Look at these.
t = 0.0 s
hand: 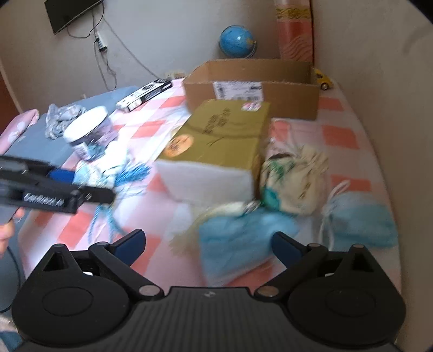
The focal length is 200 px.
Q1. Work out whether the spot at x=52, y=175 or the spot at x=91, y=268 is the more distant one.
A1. The spot at x=52, y=175, by depth.

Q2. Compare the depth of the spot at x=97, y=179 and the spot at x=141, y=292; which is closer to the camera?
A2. The spot at x=141, y=292 is closer to the camera.

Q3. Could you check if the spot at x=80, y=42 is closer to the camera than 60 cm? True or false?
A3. False.

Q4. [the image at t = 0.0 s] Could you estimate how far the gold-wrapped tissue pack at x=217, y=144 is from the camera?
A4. 18.6 cm, roughly.

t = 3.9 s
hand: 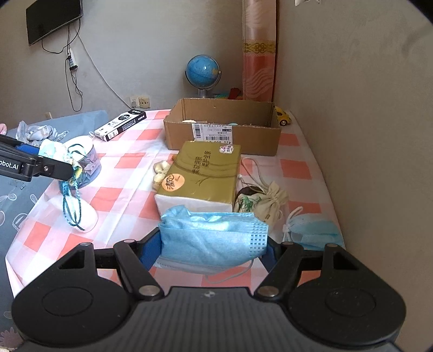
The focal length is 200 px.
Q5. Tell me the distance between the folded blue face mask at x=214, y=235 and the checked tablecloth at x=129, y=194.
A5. Best guess: 25.1 cm.

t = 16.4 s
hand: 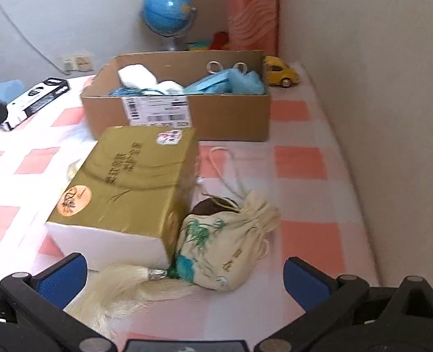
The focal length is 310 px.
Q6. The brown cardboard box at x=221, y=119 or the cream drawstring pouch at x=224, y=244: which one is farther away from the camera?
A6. I think the brown cardboard box.

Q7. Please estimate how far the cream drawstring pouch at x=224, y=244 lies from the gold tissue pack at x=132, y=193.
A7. Around 7.9 cm, point to point.

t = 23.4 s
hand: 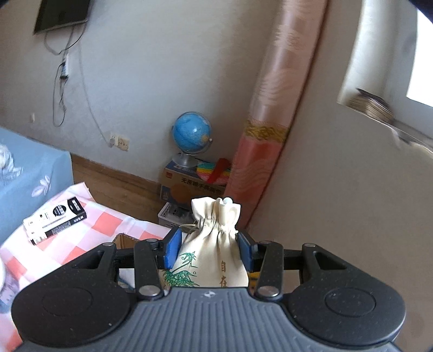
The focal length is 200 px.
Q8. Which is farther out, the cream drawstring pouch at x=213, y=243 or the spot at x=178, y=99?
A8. The spot at x=178, y=99.

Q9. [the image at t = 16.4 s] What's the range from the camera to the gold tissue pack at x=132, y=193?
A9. About 21.9 cm from the camera.

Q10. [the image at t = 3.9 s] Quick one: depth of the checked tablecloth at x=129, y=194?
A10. 32.4 cm or so.

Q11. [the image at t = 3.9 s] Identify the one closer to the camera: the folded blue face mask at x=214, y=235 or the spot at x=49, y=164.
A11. Pretty sure it's the folded blue face mask at x=214, y=235.

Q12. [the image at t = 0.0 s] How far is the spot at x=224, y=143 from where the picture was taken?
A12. Somewhere near 18.5 cm.

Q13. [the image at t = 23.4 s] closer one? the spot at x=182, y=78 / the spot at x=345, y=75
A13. Looks like the spot at x=345, y=75.

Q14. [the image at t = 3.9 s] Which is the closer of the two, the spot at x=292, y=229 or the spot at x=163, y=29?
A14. The spot at x=292, y=229 sits closer.

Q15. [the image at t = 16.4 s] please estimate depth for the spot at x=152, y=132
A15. The spot at x=152, y=132 sits about 27.9 cm away.

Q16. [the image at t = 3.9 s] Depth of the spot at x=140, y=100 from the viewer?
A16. About 136.9 cm from the camera.

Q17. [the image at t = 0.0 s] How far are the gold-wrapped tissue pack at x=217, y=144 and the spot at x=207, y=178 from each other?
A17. Somewhere around 3.5 cm.

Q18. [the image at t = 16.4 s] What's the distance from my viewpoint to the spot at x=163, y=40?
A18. It's roughly 125.6 cm from the lens.

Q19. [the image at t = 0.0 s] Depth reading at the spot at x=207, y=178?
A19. Estimated at 18.0 cm.

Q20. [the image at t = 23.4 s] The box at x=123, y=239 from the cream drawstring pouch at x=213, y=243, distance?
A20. 24.1 cm or so.

